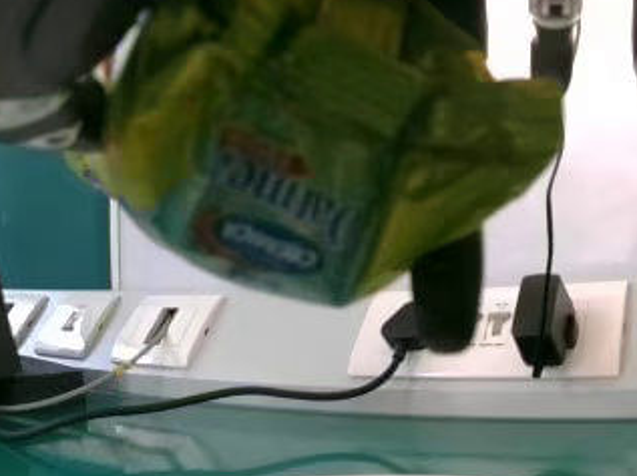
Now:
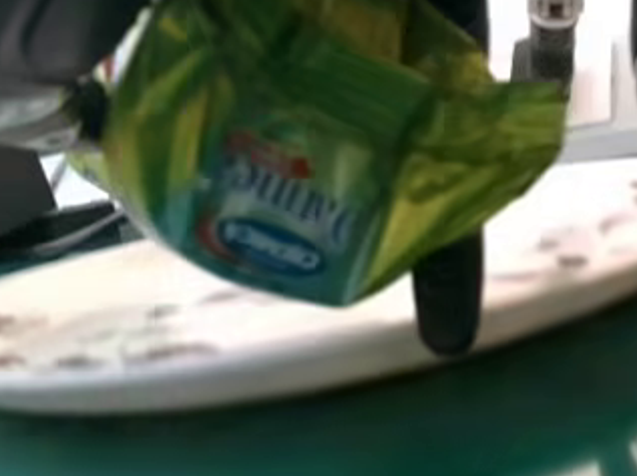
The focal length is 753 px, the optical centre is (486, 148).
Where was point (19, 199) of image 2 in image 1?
out of view
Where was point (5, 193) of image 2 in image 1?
out of view
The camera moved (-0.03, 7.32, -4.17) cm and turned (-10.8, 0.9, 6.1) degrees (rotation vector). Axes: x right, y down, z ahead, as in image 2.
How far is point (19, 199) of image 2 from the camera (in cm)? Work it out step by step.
In image 1: out of view, so can't triangulate
Depth by eye ≈ 63.1 cm
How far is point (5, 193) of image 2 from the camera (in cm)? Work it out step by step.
In image 1: out of view, so can't triangulate
Depth by eye ≈ 61.9 cm
